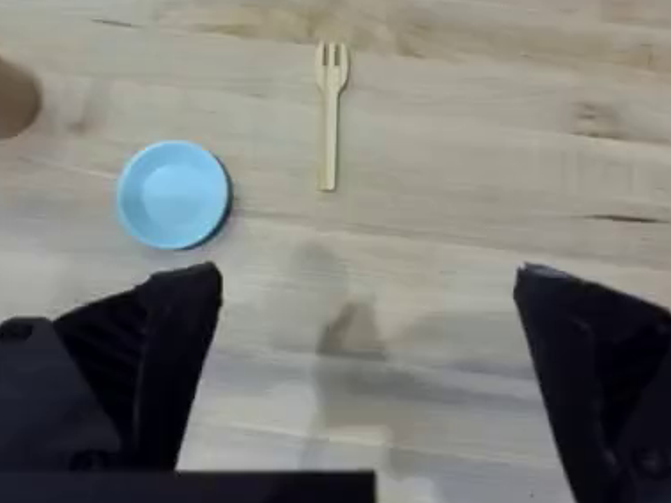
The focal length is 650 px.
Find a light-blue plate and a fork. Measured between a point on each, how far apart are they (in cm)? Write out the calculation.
Light-blue plate: at (174, 183), depth ≈ 46.4 cm
Fork: at (331, 66), depth ≈ 47.7 cm
Gap across the image ≈ 14.2 cm
Depth gap = 47.7 - 46.4 = 1.3 cm
Straight-line distance = √(gap across the image² + depth gap²) = √(14.2² + 1.3²) = 14.3 cm
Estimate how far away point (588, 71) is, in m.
0.479
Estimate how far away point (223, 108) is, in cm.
47.8
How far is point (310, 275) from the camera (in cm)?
46.0
